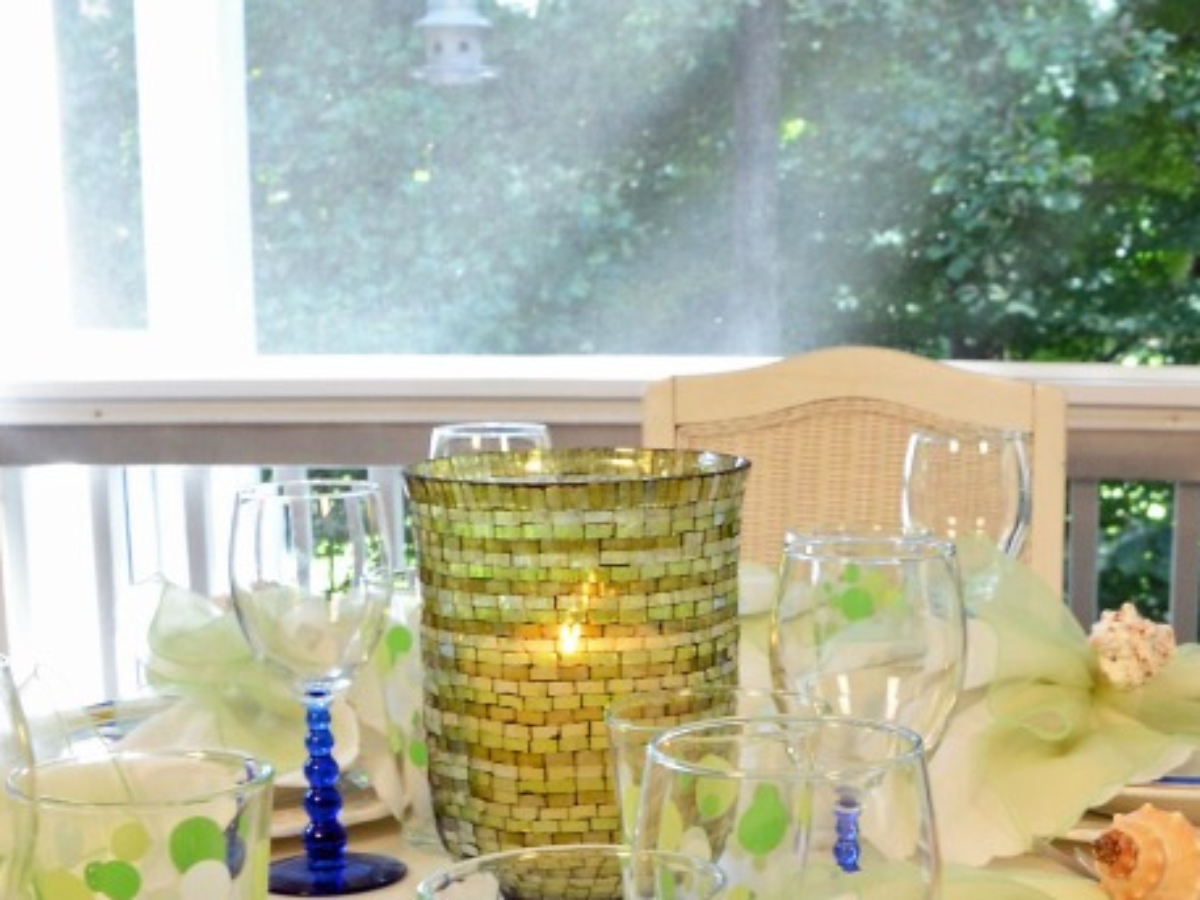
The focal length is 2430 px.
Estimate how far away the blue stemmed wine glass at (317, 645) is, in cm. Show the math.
Opposite edges: (307, 477), (323, 896)
True span: about 23.1 cm
Apparent span = sqrt((323 - 307)^2 + (896 - 477)^2) = 419 px
Distance = focal length * true span / apparent span = 2430 * 23.1 / 419 = 134.0 cm
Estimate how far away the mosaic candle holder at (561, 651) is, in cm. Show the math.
Opposite edges: (569, 450), (569, 847)
True span: about 19.7 cm
Apparent span = 847 - 450 = 397 px
Distance = focal length * true span / apparent span = 2430 * 19.7 / 397 = 120.6 cm
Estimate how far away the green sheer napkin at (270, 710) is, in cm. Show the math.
Opposite edges: (148, 684), (423, 684)
True span: about 17.5 cm
Apparent span = 423 - 148 = 275 px
Distance = focal length * true span / apparent span = 2430 * 17.5 / 275 = 154.6 cm
